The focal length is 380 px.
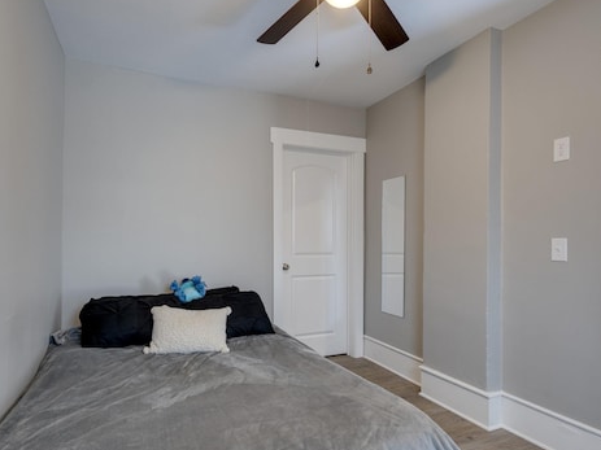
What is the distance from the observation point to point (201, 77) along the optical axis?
308cm

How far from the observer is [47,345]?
7.29 feet

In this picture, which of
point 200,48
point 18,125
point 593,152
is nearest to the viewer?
point 18,125

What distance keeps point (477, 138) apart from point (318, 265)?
181 centimetres

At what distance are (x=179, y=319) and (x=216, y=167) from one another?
1.43m

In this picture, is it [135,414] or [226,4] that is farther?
[226,4]

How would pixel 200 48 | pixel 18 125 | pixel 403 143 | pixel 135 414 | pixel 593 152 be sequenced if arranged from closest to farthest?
pixel 135 414
pixel 18 125
pixel 593 152
pixel 200 48
pixel 403 143

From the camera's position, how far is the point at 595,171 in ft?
6.55

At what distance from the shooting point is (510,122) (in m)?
2.43

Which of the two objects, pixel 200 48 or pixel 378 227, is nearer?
pixel 200 48

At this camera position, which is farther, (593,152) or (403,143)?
(403,143)

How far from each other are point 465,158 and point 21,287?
2614 millimetres

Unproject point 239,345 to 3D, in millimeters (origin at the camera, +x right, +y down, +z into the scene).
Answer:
(-368, 724, 2258)

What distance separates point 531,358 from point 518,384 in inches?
7.8

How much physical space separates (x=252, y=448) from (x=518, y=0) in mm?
2552

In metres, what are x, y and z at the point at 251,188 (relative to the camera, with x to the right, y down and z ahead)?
(-0.43, -0.31, 3.32)

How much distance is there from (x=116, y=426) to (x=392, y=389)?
2261 mm

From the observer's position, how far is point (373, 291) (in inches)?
145

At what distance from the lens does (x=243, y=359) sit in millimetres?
1981

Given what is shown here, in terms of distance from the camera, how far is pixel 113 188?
9.35 ft

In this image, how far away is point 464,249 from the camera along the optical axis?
8.48 feet

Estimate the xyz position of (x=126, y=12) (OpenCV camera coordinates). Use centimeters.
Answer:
(-101, -123, 223)

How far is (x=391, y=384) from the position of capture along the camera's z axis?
10.2ft
